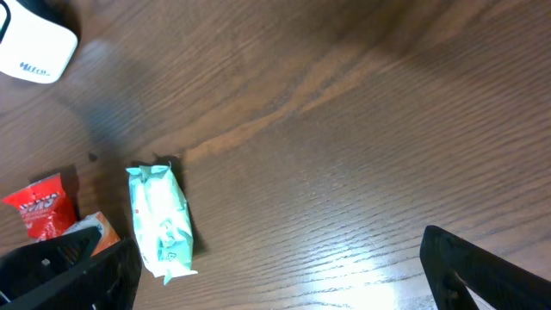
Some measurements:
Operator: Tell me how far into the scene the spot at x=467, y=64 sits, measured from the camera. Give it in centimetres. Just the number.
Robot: 20.6
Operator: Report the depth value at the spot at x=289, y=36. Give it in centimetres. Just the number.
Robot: 25.6
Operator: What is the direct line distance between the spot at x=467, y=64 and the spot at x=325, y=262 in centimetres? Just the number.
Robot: 19.9
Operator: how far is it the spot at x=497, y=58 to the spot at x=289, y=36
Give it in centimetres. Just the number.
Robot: 16.2
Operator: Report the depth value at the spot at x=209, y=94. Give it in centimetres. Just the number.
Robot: 29.2
